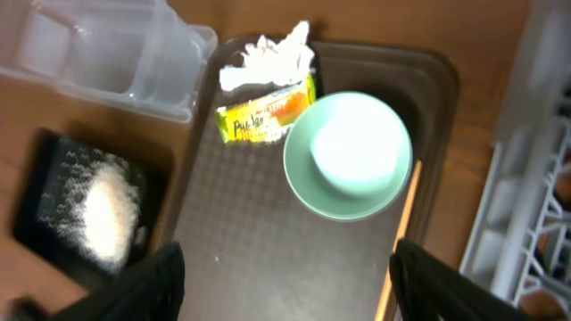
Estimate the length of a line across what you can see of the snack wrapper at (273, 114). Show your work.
Actual span ≈ 12.5 cm
Edges: (221, 133), (314, 100)
Apparent span = √((314 − 221)² + (133 − 100)²) = 99 px
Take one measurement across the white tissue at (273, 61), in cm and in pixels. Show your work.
Actual span ≈ 11.6 cm
Edges: (219, 82), (308, 48)
Apparent span = √((308 − 219)² + (82 − 48)²) = 95 px
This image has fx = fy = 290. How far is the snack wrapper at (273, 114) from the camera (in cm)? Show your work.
Depth = focal length × actual span ÷ apparent span = 290 × 12.5 ÷ 99 = 36.6 cm
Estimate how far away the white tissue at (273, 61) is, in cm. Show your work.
Depth = focal length × actual span ÷ apparent span = 290 × 11.6 ÷ 95 = 35.4 cm
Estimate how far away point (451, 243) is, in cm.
27.5
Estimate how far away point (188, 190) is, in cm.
39.2
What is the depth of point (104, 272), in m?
0.43
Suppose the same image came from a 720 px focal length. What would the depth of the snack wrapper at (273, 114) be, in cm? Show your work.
Depth = focal length × actual span ÷ apparent span = 720 × 12.5 ÷ 99 = 90.9 cm
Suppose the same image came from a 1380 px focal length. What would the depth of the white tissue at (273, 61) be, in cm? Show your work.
Depth = focal length × actual span ÷ apparent span = 1380 × 11.6 ÷ 95 = 168.5 cm
